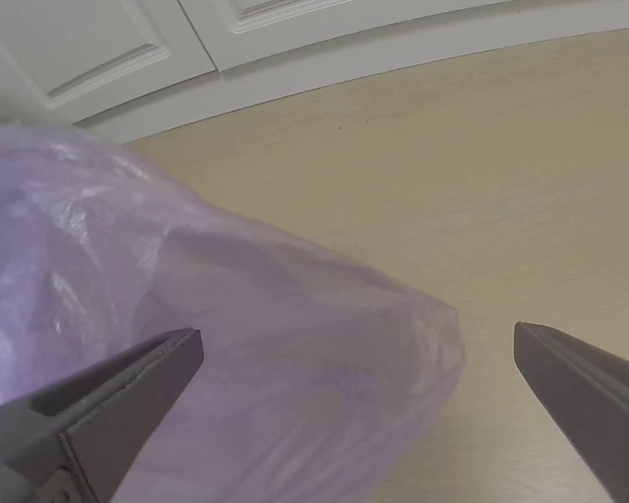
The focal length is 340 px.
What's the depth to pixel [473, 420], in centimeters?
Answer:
I'd estimate 23.3 cm.
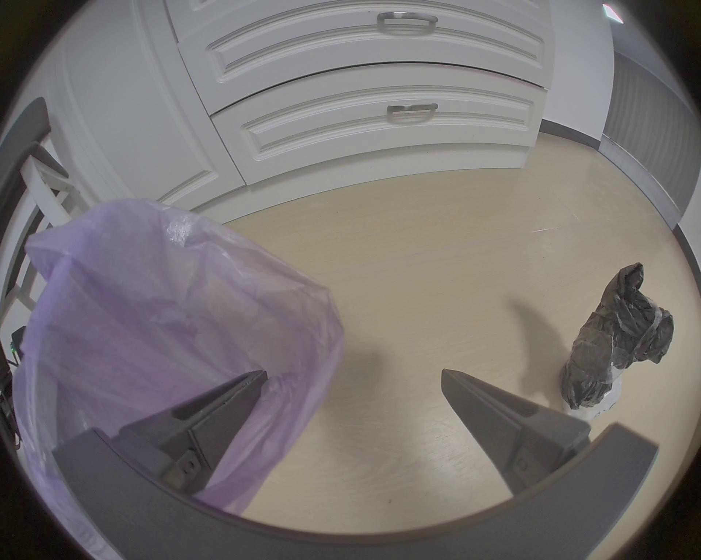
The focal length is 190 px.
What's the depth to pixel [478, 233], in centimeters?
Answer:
I'd estimate 30.1 cm.
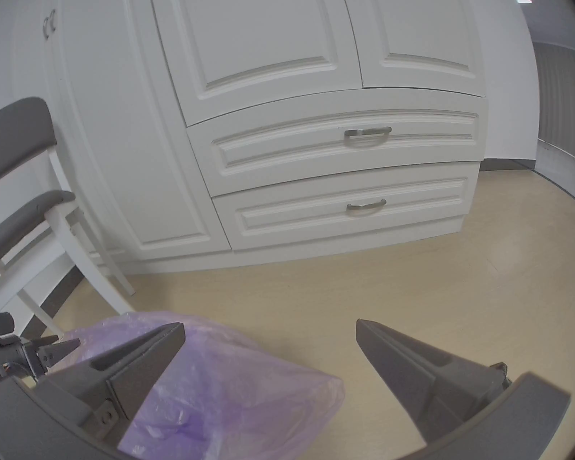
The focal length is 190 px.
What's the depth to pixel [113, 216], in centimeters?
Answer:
I'd estimate 47.2 cm.
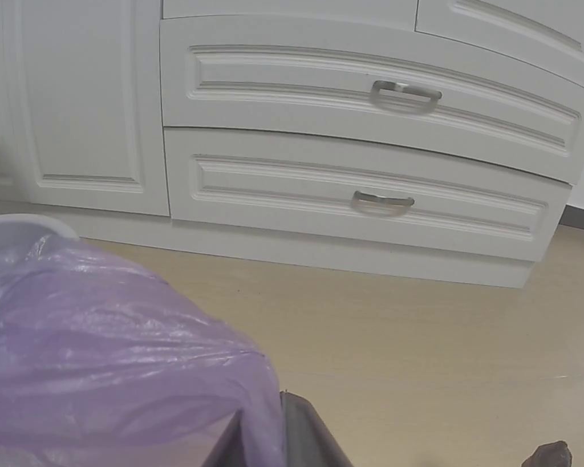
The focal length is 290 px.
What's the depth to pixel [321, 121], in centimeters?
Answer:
I'd estimate 45.7 cm.
